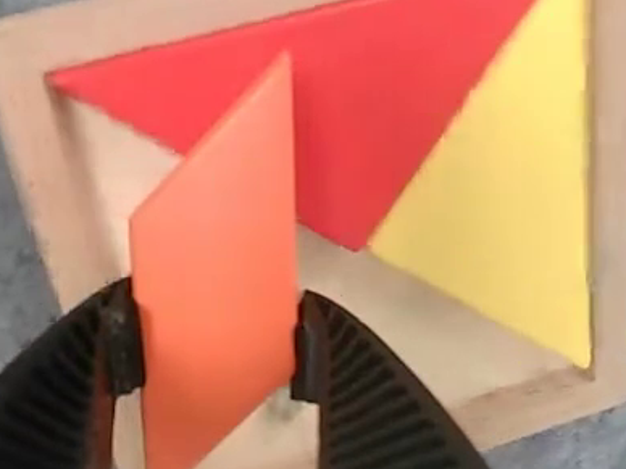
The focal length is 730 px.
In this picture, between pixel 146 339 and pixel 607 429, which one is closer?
pixel 146 339

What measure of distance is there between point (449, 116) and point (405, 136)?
0.034ft

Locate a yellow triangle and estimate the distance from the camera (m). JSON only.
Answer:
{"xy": [512, 186], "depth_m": 0.168}

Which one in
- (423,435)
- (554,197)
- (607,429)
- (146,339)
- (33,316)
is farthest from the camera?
(607,429)

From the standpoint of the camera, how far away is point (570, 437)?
0.214 meters

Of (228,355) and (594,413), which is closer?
(228,355)

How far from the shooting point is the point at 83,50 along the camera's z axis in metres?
0.123

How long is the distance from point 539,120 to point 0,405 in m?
0.124

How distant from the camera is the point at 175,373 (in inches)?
4.84

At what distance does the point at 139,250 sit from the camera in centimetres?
11.6

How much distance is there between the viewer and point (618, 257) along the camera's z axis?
187mm

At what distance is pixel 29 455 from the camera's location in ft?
0.283

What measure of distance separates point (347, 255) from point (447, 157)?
3.0 centimetres

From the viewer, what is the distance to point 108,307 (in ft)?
0.375

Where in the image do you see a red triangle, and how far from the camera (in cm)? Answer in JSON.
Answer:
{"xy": [383, 105], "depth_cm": 14.7}

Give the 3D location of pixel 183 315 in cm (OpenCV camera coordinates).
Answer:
(-2.1, 1.3, 11.9)

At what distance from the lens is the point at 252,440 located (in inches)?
6.96

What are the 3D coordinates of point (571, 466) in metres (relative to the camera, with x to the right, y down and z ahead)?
(0.071, 0.064, 0.219)

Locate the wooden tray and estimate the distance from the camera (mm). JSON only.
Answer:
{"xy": [20, 153], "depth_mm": 126}

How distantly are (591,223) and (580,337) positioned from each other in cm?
3.1
